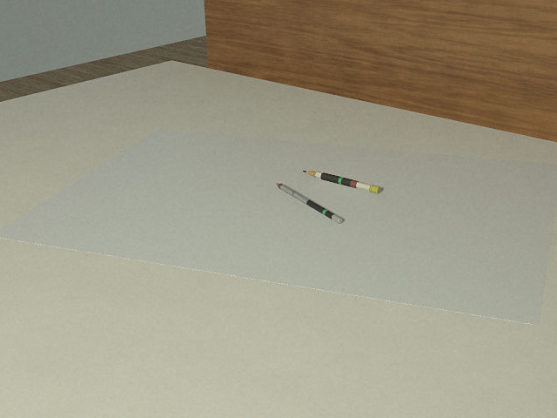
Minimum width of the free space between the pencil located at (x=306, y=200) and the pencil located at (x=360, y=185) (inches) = 2.0 inches
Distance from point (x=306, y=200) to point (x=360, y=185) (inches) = 3.2 inches
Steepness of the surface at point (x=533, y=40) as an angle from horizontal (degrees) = 90°
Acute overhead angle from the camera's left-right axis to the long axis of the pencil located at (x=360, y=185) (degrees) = 39°
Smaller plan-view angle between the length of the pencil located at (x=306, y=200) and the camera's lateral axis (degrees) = 59°
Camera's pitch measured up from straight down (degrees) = 66°
